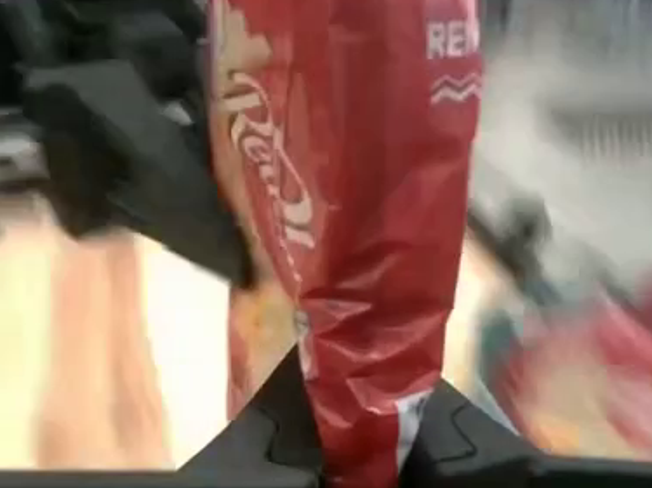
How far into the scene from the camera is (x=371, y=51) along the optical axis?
62 millimetres

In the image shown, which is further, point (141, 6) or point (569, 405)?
point (569, 405)

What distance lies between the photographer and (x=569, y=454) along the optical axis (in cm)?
29.8

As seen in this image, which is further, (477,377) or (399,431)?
(477,377)

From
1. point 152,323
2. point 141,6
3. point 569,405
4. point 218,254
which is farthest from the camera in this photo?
point 152,323

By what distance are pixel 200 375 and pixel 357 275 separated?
359mm

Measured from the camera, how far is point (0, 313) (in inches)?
16.79

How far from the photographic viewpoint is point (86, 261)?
49.8 centimetres

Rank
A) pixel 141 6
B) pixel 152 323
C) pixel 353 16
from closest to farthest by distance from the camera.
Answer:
pixel 353 16 → pixel 141 6 → pixel 152 323

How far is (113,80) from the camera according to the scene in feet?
0.53

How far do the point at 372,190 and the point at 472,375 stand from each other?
31.9cm

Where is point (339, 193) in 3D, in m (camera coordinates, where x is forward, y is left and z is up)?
(0.064, -0.001, 0.006)

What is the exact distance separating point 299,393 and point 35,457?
32.3cm

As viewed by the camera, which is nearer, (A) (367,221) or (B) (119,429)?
(A) (367,221)

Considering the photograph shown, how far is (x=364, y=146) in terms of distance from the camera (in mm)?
63

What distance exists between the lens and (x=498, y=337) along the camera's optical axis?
36.8cm

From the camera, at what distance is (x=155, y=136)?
151 millimetres

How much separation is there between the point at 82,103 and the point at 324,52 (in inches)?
4.46

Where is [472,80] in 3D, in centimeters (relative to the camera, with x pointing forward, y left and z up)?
(6.5, -1.6, 1.8)

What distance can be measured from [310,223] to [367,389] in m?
0.02

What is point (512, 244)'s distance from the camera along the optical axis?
577mm

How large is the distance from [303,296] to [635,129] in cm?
372.1

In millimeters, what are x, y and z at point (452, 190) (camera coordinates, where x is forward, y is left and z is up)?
(66, -14, 6)
